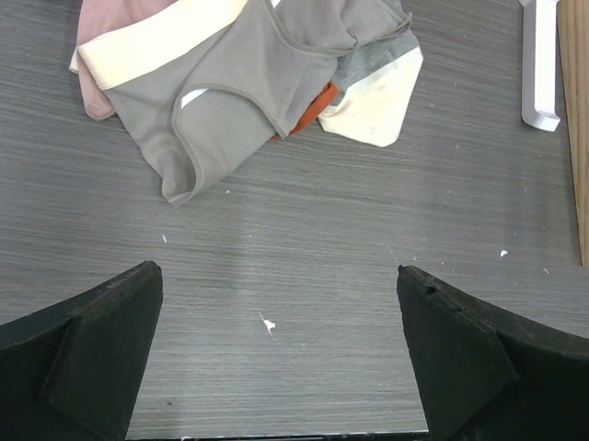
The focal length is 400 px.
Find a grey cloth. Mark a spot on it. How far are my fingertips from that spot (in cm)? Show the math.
Where the fingertips would meet: at (278, 270), depth ≈ 14.9 cm
Grey cloth: at (264, 63), depth ≈ 34.0 cm
Forward = object depth - fingertip depth = 34.0 - 14.9 = 19.1 cm
Right of the fingertips ≈ -1.5 cm
Down from the fingertips ≈ -15.5 cm
Distance = sqrt(forward^2 + right^2 + down^2) = sqrt(19.1^2 + (-1.5)^2 + (-15.5)^2) = 24.6 cm
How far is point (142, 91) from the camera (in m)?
0.324
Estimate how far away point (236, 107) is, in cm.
34.5
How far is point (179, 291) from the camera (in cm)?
34.6
